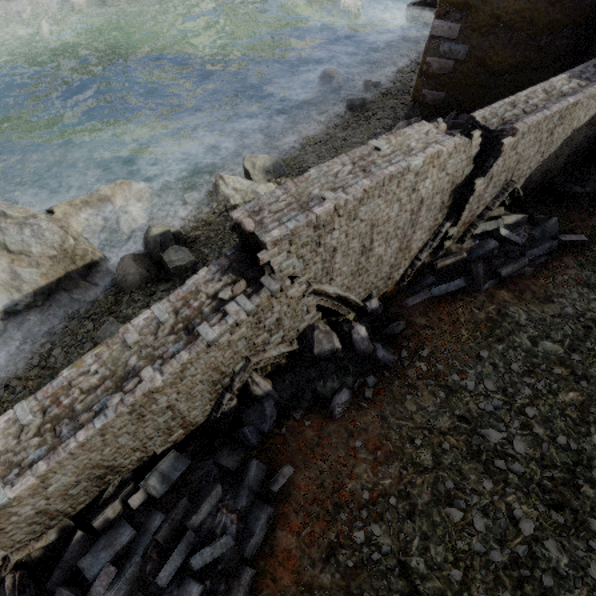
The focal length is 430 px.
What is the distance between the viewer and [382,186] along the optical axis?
627 centimetres

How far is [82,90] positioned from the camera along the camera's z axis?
19878 mm

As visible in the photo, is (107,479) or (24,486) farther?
(107,479)

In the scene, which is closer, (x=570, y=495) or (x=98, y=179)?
(x=570, y=495)

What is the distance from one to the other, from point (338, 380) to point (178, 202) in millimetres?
8655

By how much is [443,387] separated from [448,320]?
1.40 metres

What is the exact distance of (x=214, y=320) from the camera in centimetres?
548

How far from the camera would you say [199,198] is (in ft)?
42.6

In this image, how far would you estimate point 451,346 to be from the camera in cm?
779

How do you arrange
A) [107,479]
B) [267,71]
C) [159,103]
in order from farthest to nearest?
[267,71], [159,103], [107,479]

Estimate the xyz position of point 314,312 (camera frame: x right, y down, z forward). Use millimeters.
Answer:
(230, 241, 7142)

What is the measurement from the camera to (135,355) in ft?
17.5

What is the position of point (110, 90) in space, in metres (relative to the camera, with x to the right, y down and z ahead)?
(-9.26, -10.20, 20.08)

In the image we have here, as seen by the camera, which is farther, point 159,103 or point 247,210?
point 159,103

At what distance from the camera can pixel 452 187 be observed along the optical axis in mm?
7810

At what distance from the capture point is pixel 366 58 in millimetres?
20360

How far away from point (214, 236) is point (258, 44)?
16.9 meters

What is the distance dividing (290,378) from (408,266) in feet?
10.7

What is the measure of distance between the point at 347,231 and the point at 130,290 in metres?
6.02

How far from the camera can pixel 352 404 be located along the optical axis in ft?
23.2

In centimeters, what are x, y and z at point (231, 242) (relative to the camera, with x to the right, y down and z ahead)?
(-172, -142, 1063)

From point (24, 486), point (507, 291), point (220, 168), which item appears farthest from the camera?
point (220, 168)

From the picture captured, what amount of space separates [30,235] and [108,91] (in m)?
14.0
